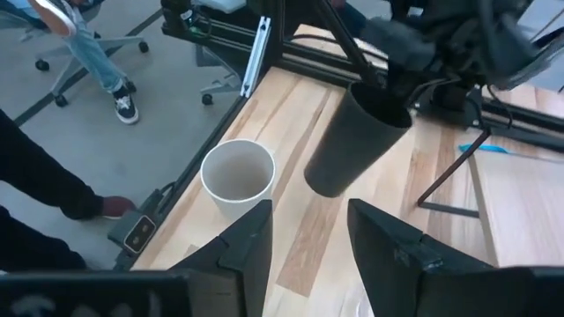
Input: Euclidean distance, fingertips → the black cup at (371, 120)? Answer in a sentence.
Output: That's about 166 millimetres.
